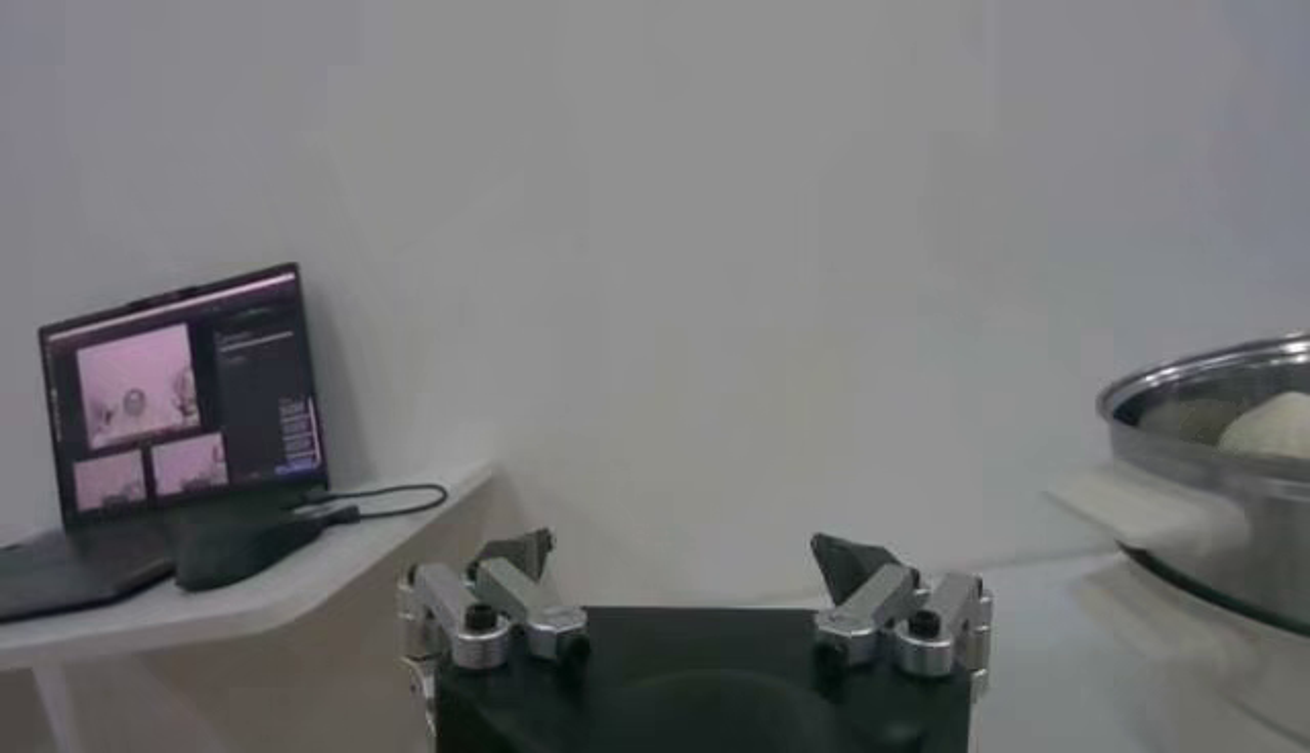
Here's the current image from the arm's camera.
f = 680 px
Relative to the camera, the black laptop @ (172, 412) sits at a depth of 30.0 in.
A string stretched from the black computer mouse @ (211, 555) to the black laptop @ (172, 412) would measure 15.4 in.
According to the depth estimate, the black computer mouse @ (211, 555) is 18.4 in from the camera.
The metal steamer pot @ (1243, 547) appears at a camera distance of 10.9 in.
